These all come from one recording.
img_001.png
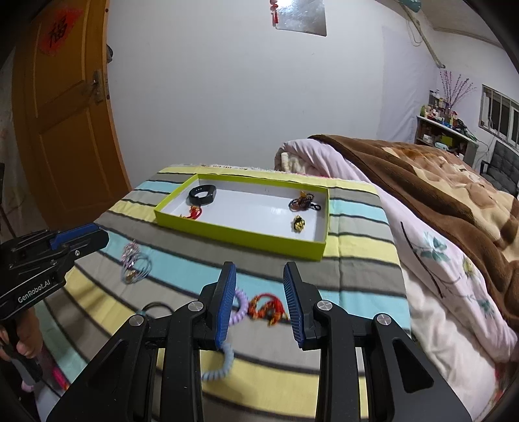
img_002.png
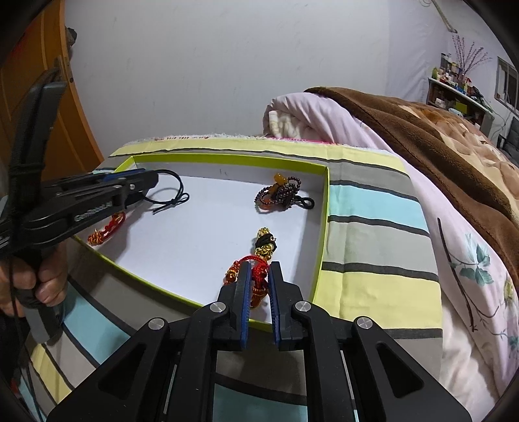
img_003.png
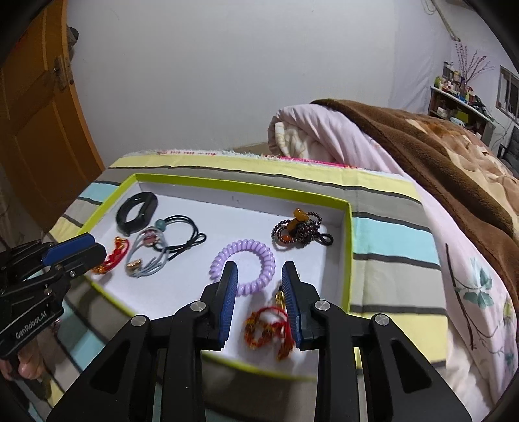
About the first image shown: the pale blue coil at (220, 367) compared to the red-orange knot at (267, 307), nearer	the pale blue coil
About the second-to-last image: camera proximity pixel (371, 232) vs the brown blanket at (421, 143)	pixel (371, 232)
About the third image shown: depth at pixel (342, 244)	6 inches
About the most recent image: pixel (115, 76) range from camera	27 inches
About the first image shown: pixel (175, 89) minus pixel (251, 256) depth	29 inches
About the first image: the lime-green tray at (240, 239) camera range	11 inches
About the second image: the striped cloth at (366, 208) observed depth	7 inches
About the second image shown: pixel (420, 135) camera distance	13 inches
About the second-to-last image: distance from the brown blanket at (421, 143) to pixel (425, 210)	9 inches
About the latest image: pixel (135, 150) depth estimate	42 inches
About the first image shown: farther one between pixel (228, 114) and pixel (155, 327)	pixel (228, 114)
